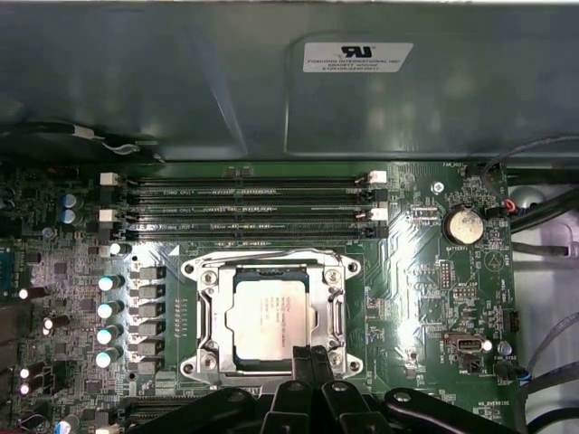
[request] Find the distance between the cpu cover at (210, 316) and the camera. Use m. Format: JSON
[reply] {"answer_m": 0.199}
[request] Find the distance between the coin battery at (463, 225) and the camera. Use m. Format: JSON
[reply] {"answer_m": 0.206}
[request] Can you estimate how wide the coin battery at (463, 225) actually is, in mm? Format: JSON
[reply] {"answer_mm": 24}
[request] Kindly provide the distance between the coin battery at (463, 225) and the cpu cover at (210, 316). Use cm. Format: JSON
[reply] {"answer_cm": 15.4}
